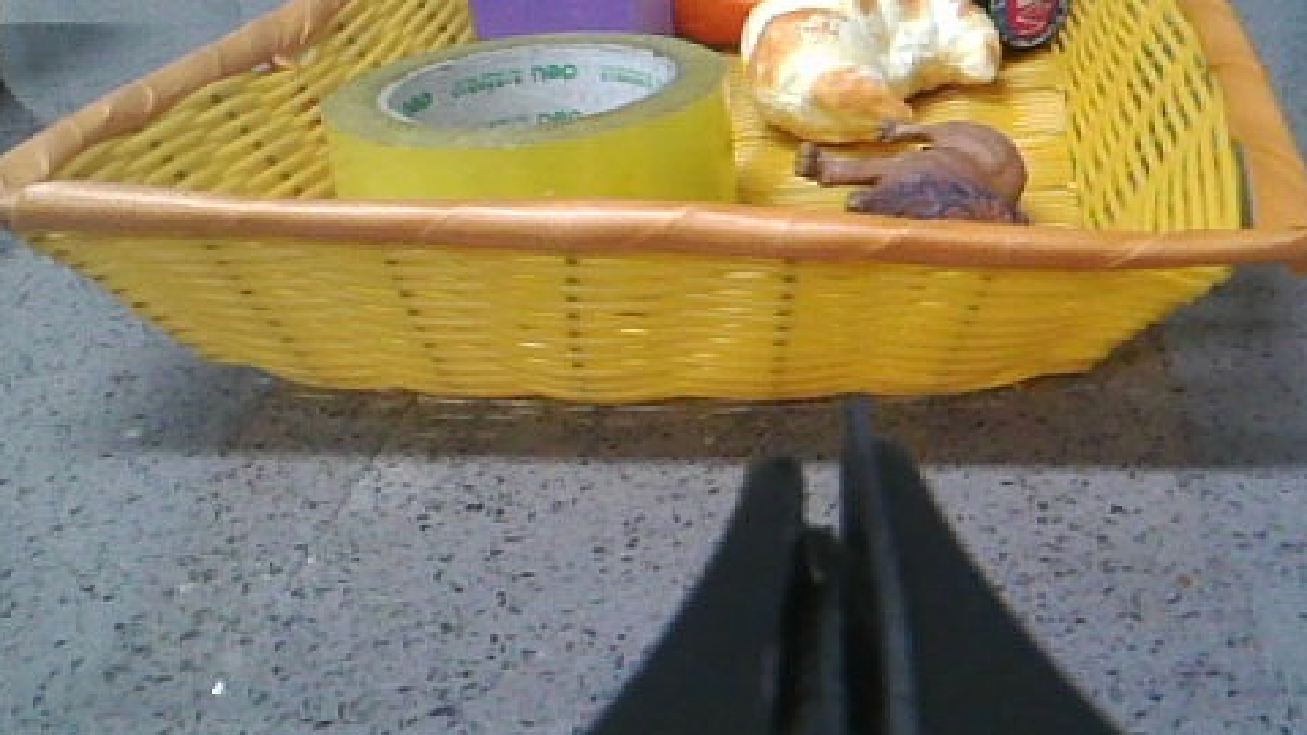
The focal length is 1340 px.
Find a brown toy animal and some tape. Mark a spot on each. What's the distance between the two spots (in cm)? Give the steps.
Brown toy animal: pixel (970, 175), depth ≈ 35.5 cm
Tape: pixel (657, 115), depth ≈ 34.3 cm
Difference across the image ≈ 8.3 cm
Depth difference = 35.5 − 34.3 = 1.2 cm
Total distance = √(difference across the image² + depth difference²) = √(8.3² + 1.2²) = 8.4 cm
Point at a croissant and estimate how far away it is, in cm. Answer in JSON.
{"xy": [837, 47], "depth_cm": 45.2}
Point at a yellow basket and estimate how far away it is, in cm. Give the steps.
Pixel: (682, 314)
Edge pixels: (55, 123), (1283, 123)
Size in pixels = 1283 − 55 = 1228 px
Real size ≈ 28.6 cm
Depth = focal length × real size ÷ size in pixels = 1340 × 28.6 ÷ 1228 = 31.2 cm
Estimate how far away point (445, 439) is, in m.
0.31
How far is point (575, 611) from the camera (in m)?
0.25
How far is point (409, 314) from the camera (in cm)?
29.4
